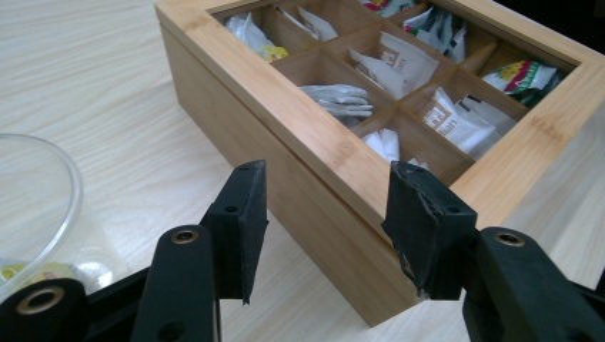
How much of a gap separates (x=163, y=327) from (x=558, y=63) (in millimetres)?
286

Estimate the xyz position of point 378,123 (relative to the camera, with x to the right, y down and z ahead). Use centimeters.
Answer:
(4.5, -2.8, 18.3)

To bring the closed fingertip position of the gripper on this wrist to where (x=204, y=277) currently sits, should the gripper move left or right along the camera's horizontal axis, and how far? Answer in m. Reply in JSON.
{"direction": "left", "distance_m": 0.028}

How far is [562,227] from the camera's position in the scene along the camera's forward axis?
9.50 inches

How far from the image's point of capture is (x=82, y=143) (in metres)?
0.233

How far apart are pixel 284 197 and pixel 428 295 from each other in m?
0.118

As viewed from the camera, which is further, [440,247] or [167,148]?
[167,148]

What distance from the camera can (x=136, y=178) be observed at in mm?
220

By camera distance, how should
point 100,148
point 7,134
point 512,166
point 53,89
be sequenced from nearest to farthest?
point 7,134 → point 512,166 → point 100,148 → point 53,89

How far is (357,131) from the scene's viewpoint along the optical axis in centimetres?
17.0

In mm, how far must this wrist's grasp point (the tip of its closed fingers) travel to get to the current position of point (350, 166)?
25

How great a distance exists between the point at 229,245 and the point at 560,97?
0.211 meters

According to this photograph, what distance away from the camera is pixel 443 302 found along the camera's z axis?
0.643ft

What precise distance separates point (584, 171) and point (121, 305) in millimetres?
366

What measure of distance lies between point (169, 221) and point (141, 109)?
0.368 feet

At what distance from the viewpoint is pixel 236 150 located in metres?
0.212

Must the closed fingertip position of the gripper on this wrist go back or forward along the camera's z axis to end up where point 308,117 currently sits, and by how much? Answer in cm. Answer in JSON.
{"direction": "forward", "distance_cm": 3.6}

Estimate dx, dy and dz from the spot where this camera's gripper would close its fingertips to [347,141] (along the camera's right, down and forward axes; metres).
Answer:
(0.011, -0.021, 0.029)

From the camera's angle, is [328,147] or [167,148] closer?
[328,147]

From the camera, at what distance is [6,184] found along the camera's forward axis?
12.5 cm

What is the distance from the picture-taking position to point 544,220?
0.799 feet

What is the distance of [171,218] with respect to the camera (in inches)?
8.14

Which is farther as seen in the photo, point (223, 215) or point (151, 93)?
point (151, 93)

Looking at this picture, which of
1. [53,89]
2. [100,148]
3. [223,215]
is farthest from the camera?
[53,89]

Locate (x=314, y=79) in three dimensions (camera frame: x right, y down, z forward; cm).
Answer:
(0.9, -6.8, 22.9)

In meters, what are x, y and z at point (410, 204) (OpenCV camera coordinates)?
(0.029, 0.009, 0.083)

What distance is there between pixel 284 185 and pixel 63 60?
0.852 ft
